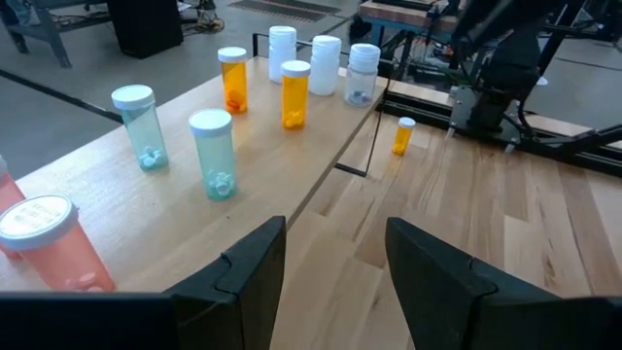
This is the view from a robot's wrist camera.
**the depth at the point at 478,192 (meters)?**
0.484

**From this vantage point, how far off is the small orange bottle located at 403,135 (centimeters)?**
53.0

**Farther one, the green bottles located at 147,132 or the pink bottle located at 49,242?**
green bottles

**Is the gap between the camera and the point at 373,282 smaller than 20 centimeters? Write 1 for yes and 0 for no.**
0

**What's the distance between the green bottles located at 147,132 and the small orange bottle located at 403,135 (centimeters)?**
40.7

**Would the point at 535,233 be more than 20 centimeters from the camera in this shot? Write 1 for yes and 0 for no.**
1

